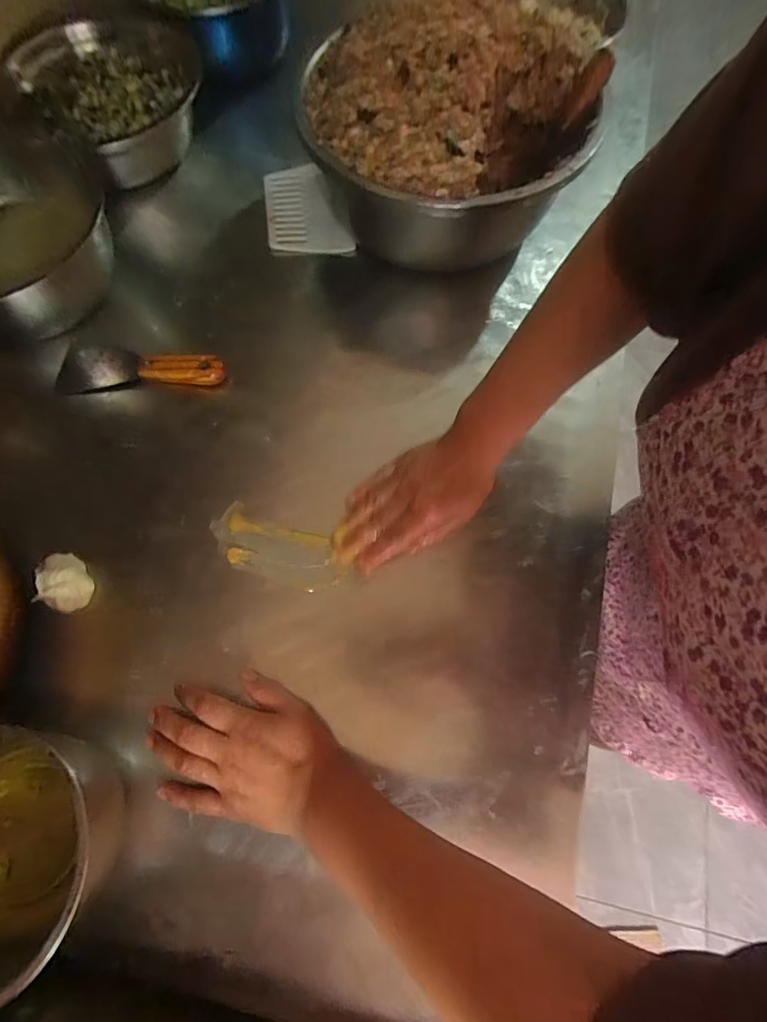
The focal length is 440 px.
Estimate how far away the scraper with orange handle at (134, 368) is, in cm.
48.3
